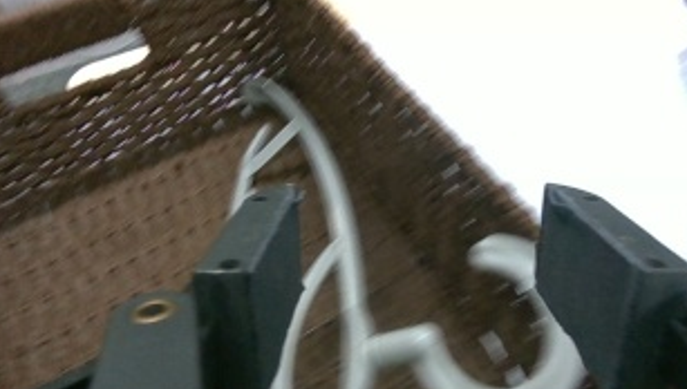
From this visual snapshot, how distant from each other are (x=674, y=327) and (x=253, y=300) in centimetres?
6.3

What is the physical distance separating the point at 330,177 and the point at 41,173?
18.6 cm

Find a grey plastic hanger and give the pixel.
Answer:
(341, 253)

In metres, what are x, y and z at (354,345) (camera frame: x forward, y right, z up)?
(0.252, 0.006, -0.078)

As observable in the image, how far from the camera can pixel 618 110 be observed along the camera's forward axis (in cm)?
36.0

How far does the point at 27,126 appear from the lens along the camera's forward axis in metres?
0.302

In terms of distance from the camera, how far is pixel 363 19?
17.84 inches

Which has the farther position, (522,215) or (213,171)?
(213,171)

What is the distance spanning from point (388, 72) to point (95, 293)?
210mm

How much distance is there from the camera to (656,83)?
1.235ft

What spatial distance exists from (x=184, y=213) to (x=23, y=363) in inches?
4.45

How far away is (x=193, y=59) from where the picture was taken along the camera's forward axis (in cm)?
32.7

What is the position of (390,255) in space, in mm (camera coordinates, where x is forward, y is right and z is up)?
(286, 28, -36)

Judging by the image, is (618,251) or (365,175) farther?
(365,175)

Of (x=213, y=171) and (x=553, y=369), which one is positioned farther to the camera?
(x=213, y=171)

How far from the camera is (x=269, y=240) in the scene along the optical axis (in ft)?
0.272

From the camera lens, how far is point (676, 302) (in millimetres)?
68

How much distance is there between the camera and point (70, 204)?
330 mm
